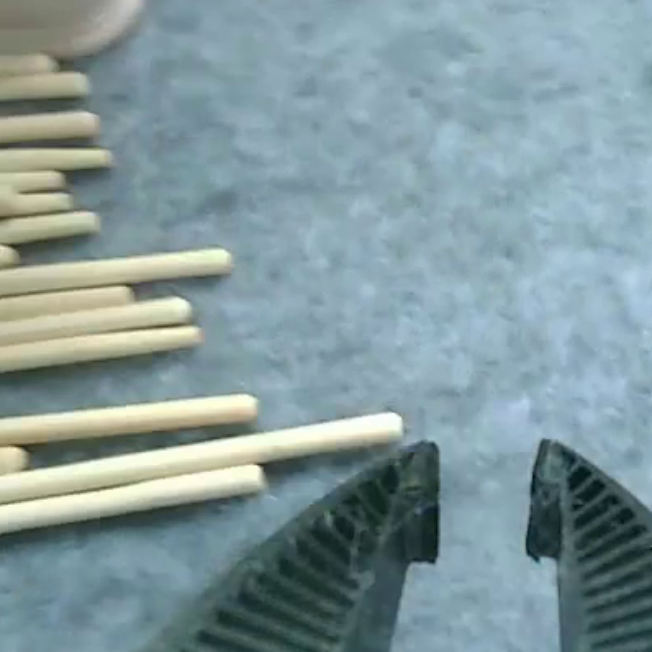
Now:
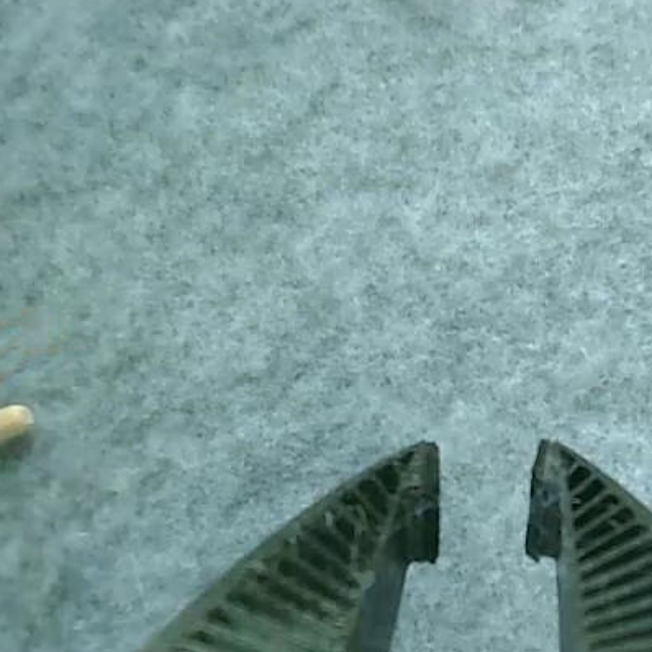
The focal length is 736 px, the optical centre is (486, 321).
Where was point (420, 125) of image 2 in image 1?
[648, 198]
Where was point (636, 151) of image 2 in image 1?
out of view
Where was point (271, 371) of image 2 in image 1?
[473, 391]
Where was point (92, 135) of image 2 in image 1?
[356, 143]
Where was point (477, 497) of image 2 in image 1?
hidden
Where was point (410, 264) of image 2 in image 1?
[617, 324]
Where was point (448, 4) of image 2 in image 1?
out of view
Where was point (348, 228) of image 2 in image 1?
[565, 277]
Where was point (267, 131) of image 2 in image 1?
[509, 174]
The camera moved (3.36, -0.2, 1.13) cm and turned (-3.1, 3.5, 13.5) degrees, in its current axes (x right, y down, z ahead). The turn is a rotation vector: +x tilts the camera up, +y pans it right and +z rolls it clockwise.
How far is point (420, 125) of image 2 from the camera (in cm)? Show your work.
Same point in image 1: (648, 198)
Lens distortion: small
Corrected for the turn = (648, 198) rotated by (3.1, -3.5, -13.5) degrees = (566, 129)
Shift in x = 566 - 420 = 146 px
Pixels from centre = 566 - 486 = 80 px
Depth = (focal length × move right - pixels from centre × move ahead) / shift = (736 × 3.36 - 80 × 1.13) / 146 = (2472.96 - 90.4) / 146 = 2382.56 / 146 = 16.3 cm
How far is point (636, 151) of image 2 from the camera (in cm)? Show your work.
Same point in image 1: out of view, so can't triangulate
Depth ≈ 16.3 cm
